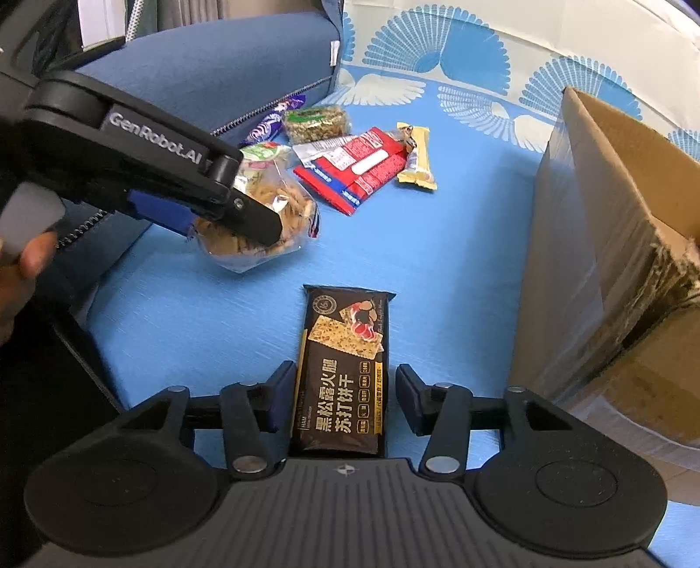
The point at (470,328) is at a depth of 20.4 centimeters.
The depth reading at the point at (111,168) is 8.0 centimeters.
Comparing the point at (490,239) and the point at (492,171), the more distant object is the point at (492,171).
